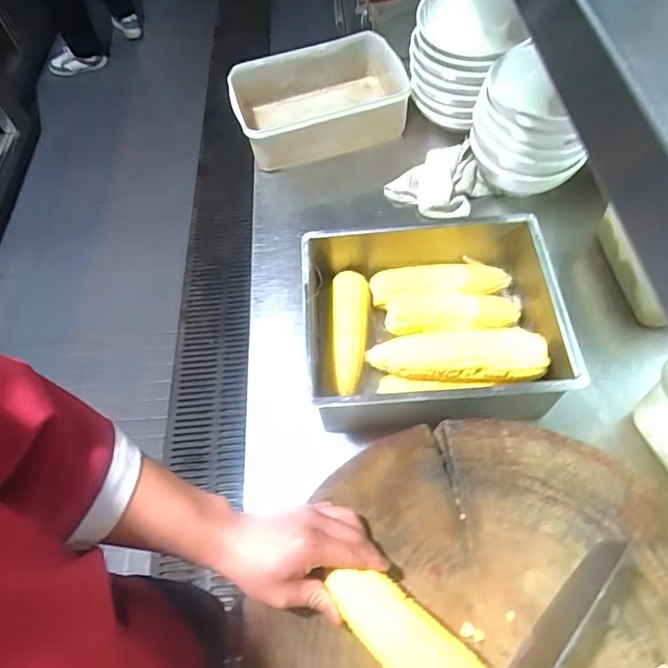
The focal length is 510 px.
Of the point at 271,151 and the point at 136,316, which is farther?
the point at 136,316

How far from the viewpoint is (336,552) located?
437 millimetres

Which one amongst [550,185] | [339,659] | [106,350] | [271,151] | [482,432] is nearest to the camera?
[339,659]

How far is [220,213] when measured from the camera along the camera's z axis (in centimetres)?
195.3

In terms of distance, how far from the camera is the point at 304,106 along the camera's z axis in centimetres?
98.2

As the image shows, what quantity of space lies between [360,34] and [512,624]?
3.021ft

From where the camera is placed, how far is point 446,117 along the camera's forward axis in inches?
34.12

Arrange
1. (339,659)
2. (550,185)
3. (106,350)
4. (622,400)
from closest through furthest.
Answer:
(339,659), (622,400), (550,185), (106,350)

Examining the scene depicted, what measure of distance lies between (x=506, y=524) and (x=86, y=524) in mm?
382

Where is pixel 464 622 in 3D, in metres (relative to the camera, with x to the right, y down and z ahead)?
(0.119, 0.262, 0.477)

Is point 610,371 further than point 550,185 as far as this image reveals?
No

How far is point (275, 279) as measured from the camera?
0.78 meters

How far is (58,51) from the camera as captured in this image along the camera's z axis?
2.35m

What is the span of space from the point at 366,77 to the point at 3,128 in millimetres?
1784

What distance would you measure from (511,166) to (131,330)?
4.530 feet

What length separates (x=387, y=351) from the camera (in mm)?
665

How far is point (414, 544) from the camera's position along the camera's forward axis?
20.07 inches

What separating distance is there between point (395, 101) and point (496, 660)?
29.99 inches

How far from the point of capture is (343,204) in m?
0.93

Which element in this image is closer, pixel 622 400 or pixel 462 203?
pixel 622 400

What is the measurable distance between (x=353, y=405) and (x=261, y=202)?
47.2cm

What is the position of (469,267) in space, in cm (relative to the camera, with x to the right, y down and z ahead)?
(18.8, -9.3, 70.3)

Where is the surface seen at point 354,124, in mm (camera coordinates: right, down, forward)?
(34, -352, 842)
